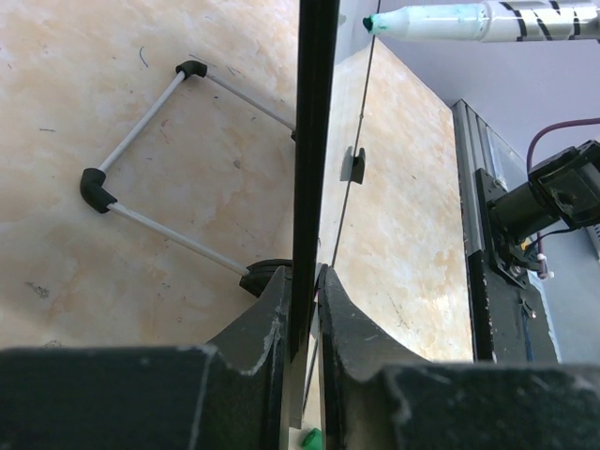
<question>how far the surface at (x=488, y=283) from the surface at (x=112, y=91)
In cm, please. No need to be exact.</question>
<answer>about 40 cm</answer>
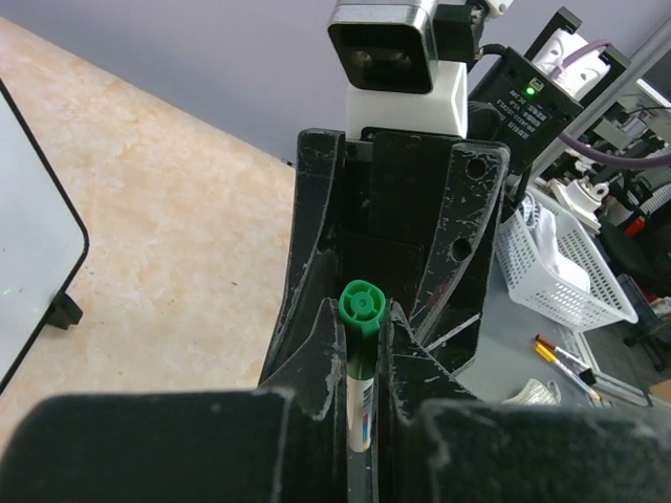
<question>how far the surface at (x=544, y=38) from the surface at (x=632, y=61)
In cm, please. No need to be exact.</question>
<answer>about 33 cm</answer>
